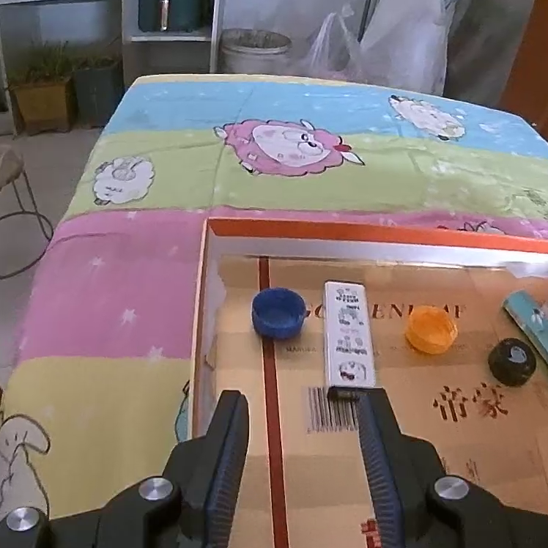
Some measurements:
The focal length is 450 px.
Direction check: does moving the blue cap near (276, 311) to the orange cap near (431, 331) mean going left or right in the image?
right

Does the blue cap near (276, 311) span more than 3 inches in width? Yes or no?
no

